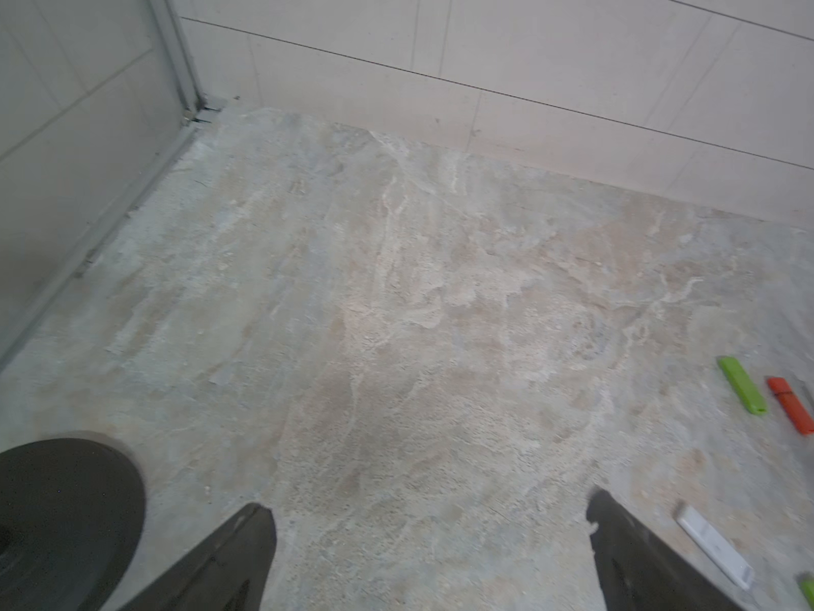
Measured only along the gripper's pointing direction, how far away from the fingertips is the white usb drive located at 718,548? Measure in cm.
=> 9.2 cm.
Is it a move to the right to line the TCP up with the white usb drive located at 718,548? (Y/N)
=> Y.
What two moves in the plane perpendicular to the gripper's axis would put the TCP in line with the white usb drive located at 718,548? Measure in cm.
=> Right by 21.3 cm and down by 16.8 cm.
